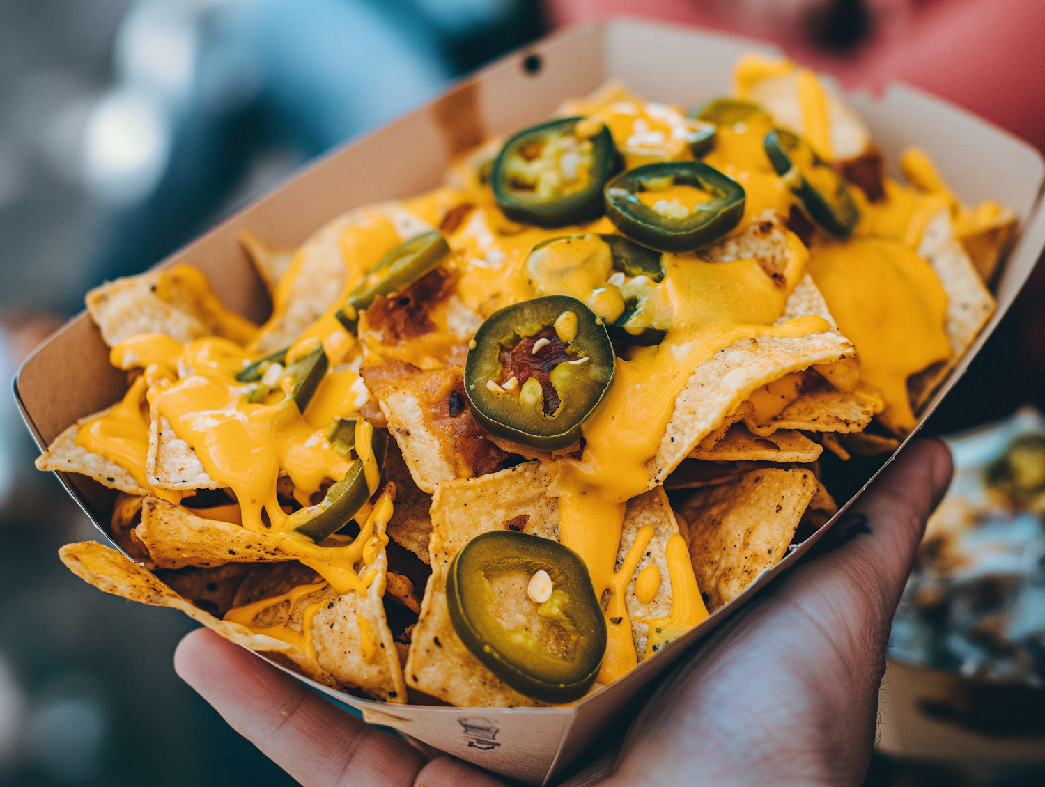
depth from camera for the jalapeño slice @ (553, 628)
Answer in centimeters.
14.3 centimeters or so.

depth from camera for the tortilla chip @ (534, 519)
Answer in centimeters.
15.6 centimeters or so.

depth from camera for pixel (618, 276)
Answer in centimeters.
16.7 centimeters or so.

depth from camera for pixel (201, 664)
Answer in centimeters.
17.9 centimeters or so.

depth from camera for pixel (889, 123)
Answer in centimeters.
22.8 centimeters or so.

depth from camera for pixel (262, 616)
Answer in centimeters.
16.4 centimeters or so.

